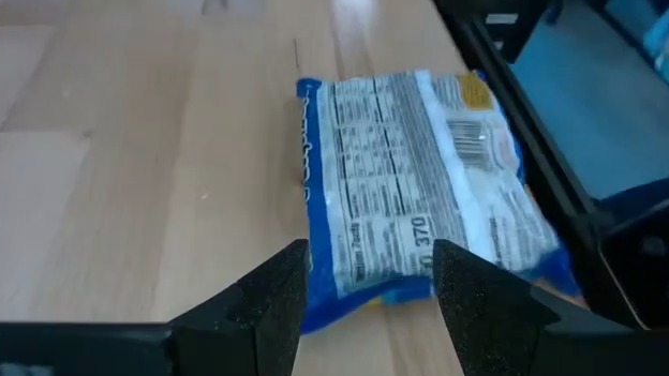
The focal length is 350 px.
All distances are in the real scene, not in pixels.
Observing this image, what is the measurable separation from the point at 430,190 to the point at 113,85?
7.90 inches

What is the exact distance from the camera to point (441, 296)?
0.317 ft

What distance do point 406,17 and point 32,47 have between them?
26.7 cm

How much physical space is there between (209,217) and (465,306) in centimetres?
12.8

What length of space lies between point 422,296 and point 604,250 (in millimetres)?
85

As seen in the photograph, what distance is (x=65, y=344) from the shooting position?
3.6cm

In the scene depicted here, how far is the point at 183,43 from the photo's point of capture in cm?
24.2

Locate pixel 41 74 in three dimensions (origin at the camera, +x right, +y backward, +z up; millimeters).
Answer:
(-182, -216, 71)

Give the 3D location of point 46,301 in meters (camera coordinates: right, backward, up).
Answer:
(-0.119, -0.143, -0.047)

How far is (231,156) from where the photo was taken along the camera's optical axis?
0.19 metres

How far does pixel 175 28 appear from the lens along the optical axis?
251mm

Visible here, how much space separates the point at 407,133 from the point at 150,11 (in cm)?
22.4

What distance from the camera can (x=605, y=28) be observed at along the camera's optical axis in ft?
6.30

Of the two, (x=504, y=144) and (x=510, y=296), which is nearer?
(x=510, y=296)

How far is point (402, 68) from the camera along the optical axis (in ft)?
0.80

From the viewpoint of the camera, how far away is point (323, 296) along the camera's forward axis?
5.39 inches

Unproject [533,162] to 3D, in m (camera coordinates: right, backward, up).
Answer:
(0.115, -0.198, 0.015)

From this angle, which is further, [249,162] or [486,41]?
[486,41]

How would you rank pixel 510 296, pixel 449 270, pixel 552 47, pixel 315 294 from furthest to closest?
pixel 552 47 > pixel 315 294 > pixel 449 270 > pixel 510 296

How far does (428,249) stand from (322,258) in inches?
1.69

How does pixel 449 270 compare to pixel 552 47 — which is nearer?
pixel 449 270

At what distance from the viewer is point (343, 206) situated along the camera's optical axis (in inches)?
5.91

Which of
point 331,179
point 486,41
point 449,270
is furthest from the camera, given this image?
point 486,41
